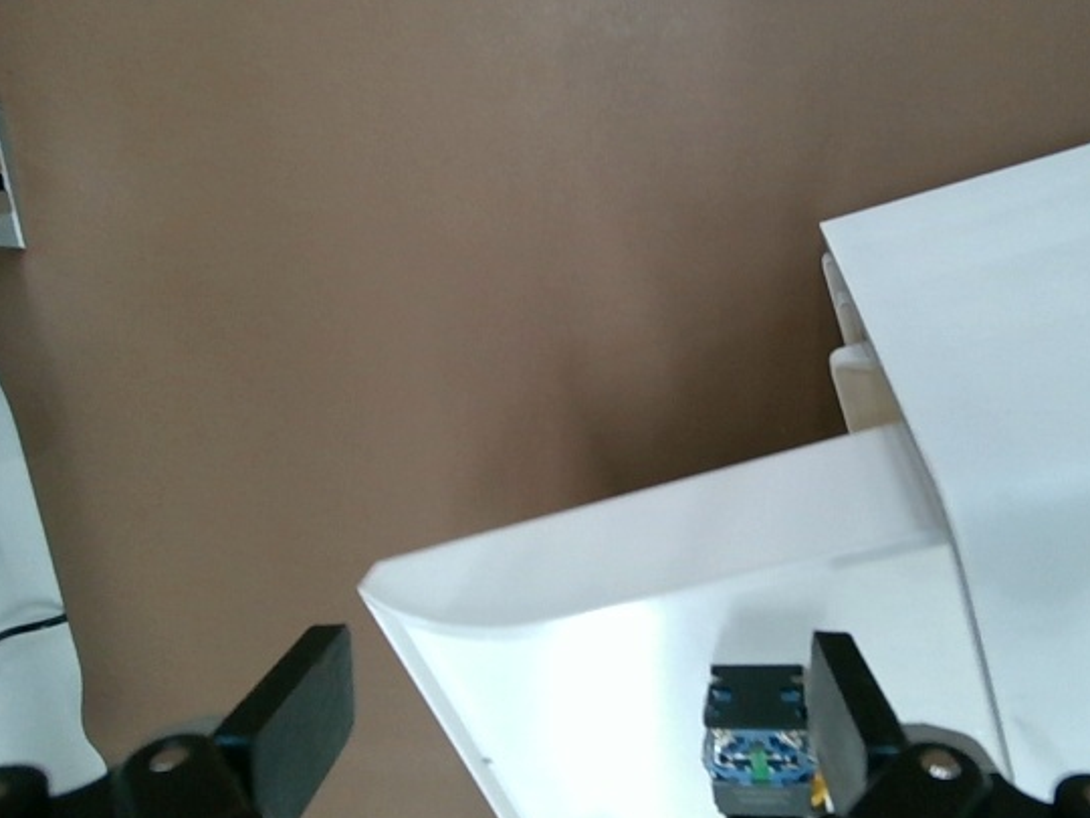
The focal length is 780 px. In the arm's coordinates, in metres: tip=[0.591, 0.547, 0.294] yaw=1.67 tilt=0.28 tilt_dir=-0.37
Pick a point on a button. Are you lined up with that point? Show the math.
Button: at (759, 746)
Going straight down, the gripper lands at: (682, 280)
Error right in the picture: about 0.041 m
Error up in the picture: about -0.090 m
Picture right, in the arm's axes = (cos(yaw), sin(yaw)) = (cos(1.67), sin(1.67)) = (-0.099, 0.995)
Picture up, in the arm's axes = (-sin(yaw), cos(yaw)) = (-0.995, -0.099)
Move = error right * picture right + error up * picture up = 0.041 * (-0.099, 0.995) + (-0.090) * (-0.995, -0.099) = (0.085, 0.050) m
New position = tip + move = (0.591, 0.547) + (0.085, 0.050) = (0.676, 0.597) m
Length of the move = sqrt(0.085^2 + 0.050^2) = 0.099 m
Lined up (within 0.02 m)? 0.099 >= 0.02, so no
